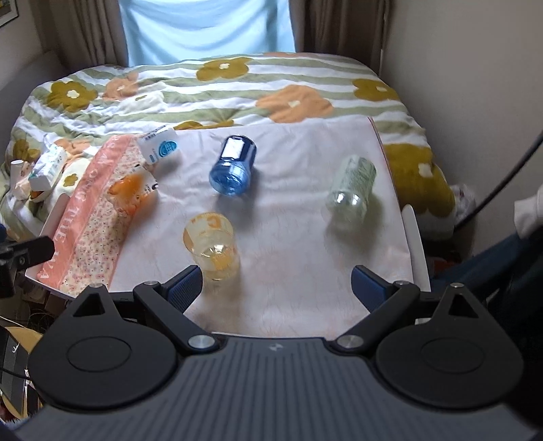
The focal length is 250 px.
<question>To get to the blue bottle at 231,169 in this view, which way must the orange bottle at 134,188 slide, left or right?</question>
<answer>right</answer>
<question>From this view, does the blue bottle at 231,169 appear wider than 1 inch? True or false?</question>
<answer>true</answer>
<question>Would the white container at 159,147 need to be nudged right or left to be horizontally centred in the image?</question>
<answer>right</answer>
